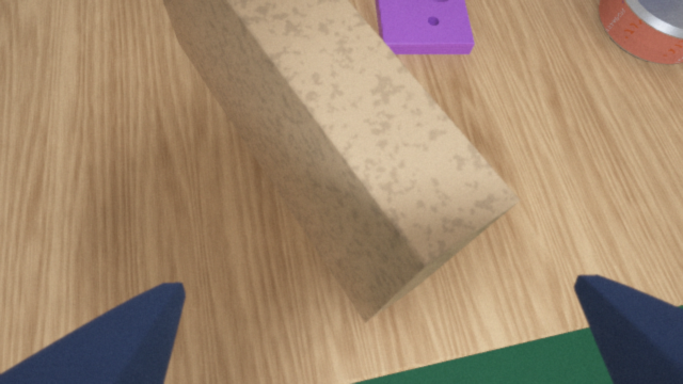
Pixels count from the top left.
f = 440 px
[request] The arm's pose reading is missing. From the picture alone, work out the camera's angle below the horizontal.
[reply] 67°
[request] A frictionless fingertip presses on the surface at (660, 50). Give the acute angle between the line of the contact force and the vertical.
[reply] 90°
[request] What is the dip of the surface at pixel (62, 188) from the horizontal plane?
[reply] 0°
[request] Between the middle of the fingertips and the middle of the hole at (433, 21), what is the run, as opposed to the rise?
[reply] 23.1 cm
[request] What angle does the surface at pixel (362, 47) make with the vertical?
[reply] 90°
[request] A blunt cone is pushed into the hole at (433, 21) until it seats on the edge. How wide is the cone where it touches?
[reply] 0.9 cm
